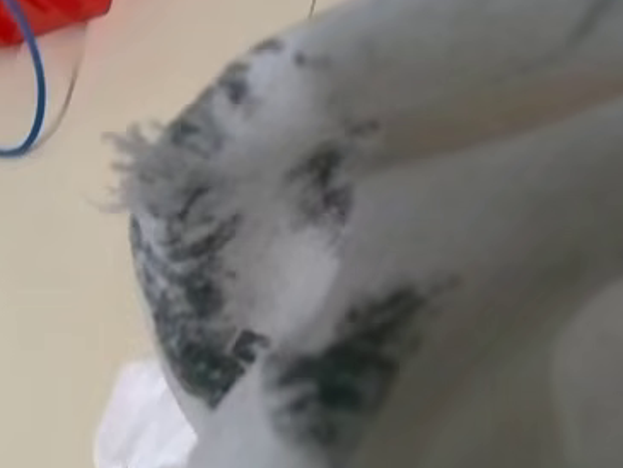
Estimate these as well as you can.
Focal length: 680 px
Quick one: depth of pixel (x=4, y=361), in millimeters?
419mm
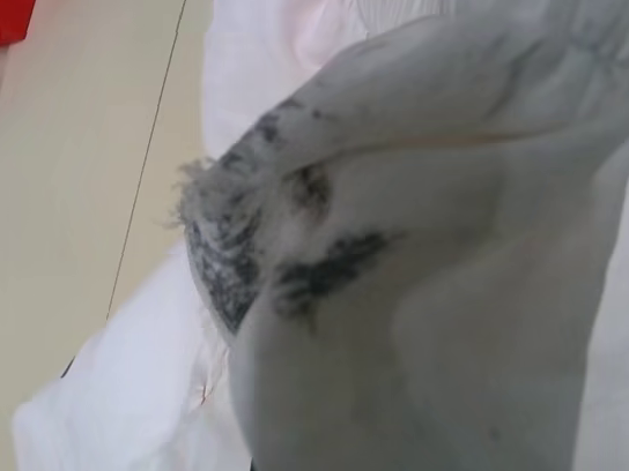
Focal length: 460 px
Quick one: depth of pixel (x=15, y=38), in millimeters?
418mm
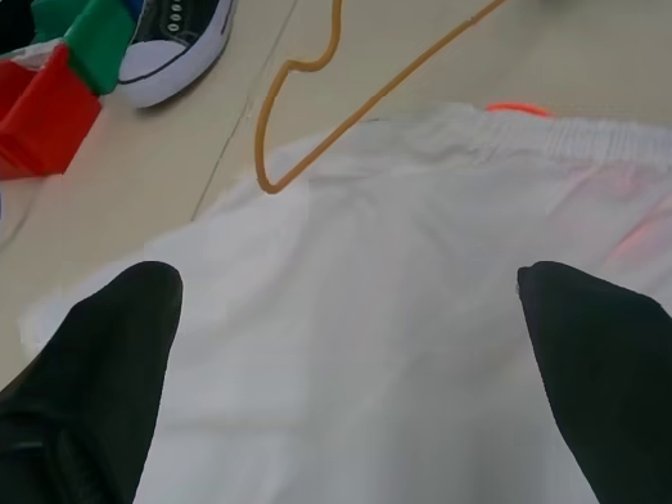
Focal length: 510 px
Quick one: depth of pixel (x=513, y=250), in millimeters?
269mm
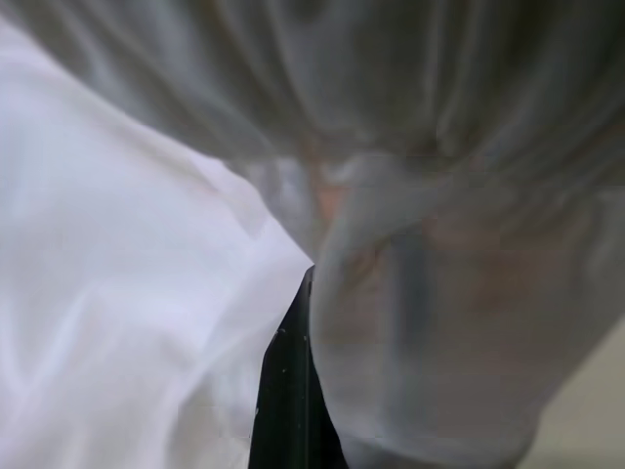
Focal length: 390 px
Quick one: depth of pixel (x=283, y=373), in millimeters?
69mm
